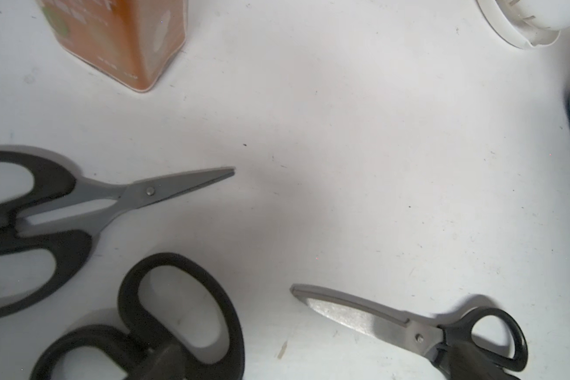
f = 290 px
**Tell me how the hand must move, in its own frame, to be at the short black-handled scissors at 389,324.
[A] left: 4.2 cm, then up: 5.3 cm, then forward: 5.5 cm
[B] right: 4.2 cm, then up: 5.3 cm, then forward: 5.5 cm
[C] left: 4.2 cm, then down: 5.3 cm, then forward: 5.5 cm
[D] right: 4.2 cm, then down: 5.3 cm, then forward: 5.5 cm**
D

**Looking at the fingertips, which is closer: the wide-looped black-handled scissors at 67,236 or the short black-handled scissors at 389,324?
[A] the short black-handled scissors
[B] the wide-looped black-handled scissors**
A

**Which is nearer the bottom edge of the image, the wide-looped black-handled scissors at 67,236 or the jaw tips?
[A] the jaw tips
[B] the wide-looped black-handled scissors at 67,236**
A

